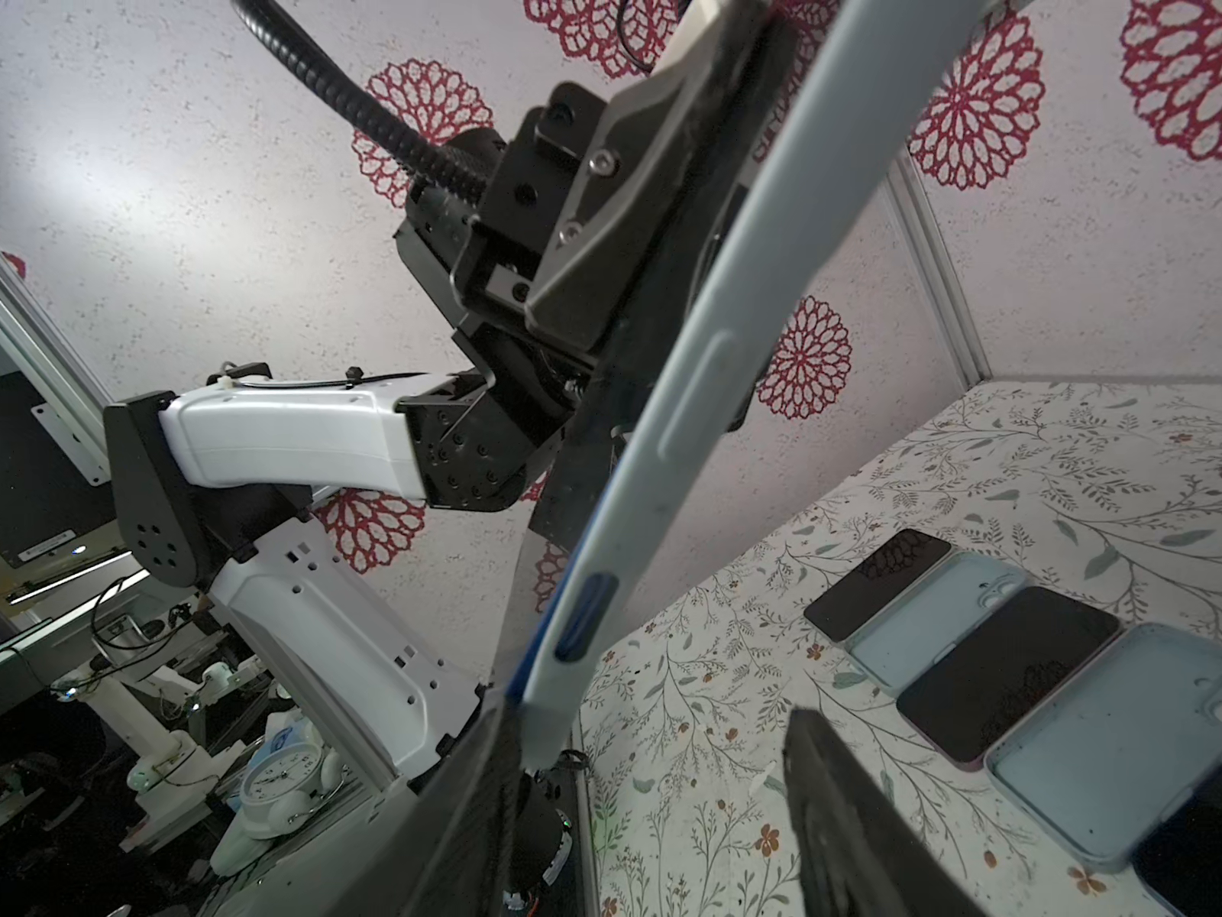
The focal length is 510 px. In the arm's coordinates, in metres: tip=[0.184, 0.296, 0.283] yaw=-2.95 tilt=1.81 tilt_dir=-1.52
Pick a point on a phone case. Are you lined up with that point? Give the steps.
Phone case: pixel (1110, 753)
Where the gripper would land if lowered vertically: below the image
Offset right in the image ≈ 0.150 m
Offset up in the image ≈ 0.176 m
Image right, in the arm's axes = (cos(yaw), sin(yaw)) = (cos(-2.95), sin(-2.95)) = (-0.982, -0.190)
Image up, in the arm's axes = (-sin(yaw), cos(yaw)) = (0.190, -0.982)
Move = offset right × image right + offset up × image up = 0.150 × (-0.982, -0.190) + 0.176 × (0.190, -0.982) = (-0.114, -0.201) m
Goal = tip + move = (0.184, 0.296) + (-0.114, -0.201) = (0.070, 0.095) m
Length of the move = √((-0.114)² + (-0.201)²) = 0.231 m
Lined up (within 0.02 m)? 0.231 ≥ 0.02, so no
